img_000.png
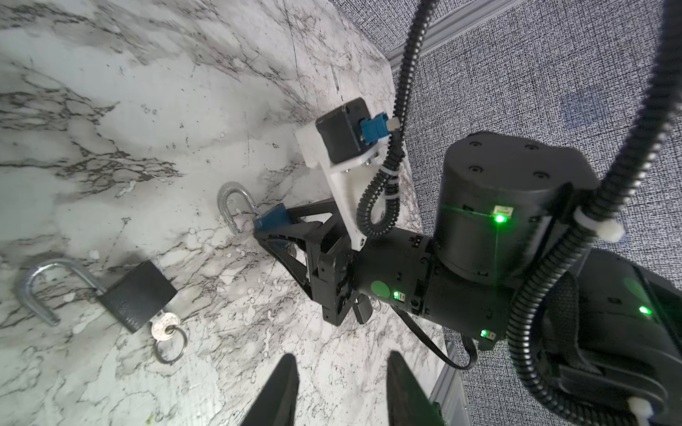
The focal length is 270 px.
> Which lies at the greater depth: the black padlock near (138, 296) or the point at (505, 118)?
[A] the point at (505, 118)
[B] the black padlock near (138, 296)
[A] the point at (505, 118)
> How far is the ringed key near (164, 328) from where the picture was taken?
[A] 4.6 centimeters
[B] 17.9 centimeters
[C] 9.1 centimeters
[B] 17.9 centimeters
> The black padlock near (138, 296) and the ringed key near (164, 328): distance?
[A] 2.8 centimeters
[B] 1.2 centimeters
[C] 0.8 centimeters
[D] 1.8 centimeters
[A] 2.8 centimeters
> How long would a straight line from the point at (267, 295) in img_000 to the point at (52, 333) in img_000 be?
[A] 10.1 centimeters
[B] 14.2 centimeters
[B] 14.2 centimeters
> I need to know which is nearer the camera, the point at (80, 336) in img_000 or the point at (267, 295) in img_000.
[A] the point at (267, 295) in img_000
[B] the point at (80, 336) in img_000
[B] the point at (80, 336) in img_000
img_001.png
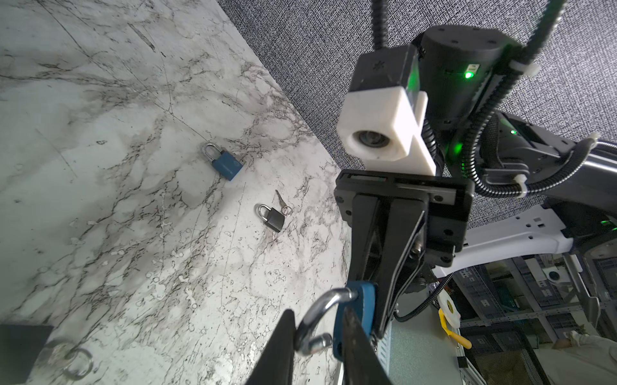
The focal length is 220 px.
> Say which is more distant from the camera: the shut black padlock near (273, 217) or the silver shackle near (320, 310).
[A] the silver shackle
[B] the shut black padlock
[B] the shut black padlock
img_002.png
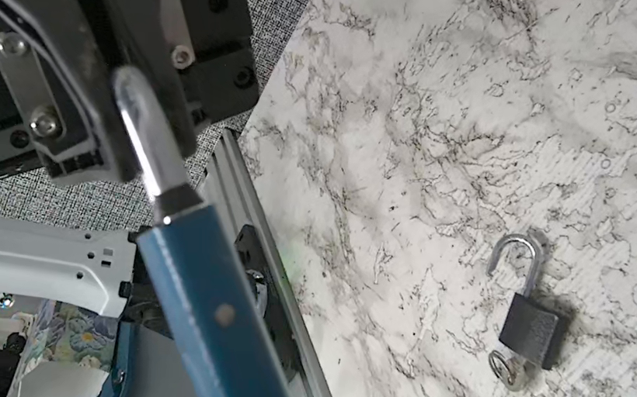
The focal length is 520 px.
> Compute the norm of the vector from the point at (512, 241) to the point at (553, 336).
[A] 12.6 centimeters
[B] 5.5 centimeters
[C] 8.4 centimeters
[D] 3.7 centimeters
[B] 5.5 centimeters
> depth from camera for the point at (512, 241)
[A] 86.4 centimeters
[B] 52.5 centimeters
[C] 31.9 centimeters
[C] 31.9 centimeters
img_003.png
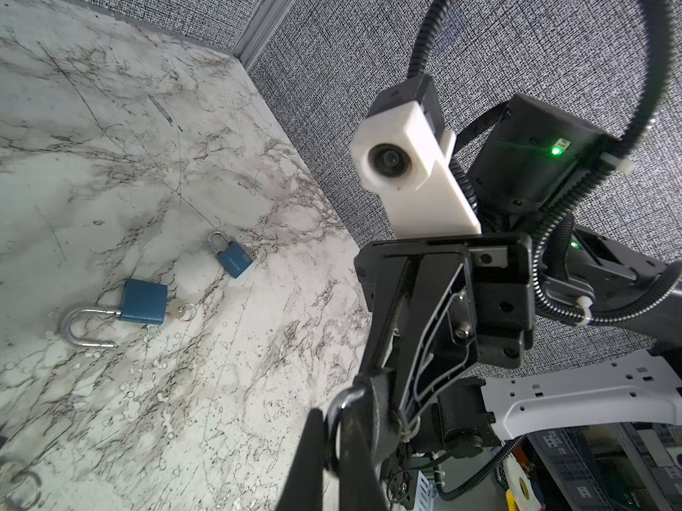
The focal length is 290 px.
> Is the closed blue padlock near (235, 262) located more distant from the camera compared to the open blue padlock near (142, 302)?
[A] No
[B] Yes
[B] Yes
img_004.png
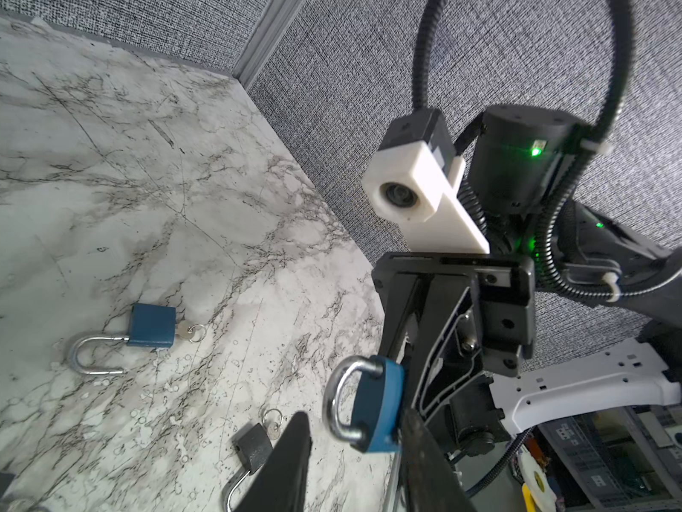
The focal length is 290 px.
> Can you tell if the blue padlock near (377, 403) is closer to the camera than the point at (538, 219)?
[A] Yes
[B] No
[A] Yes
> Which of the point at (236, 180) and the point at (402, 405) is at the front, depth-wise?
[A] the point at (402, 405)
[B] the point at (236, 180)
[A] the point at (402, 405)
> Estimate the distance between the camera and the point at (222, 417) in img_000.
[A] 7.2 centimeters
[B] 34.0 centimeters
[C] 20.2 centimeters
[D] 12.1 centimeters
[C] 20.2 centimeters
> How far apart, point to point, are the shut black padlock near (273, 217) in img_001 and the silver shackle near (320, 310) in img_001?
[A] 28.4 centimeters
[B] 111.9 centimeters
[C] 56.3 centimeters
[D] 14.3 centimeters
[A] 28.4 centimeters
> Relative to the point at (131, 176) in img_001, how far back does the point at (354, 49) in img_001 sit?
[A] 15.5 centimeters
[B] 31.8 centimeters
[B] 31.8 centimeters
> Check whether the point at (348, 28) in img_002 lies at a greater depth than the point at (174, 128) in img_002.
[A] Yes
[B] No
[A] Yes
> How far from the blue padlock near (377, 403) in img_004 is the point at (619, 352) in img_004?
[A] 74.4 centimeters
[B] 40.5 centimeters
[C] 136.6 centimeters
[B] 40.5 centimeters
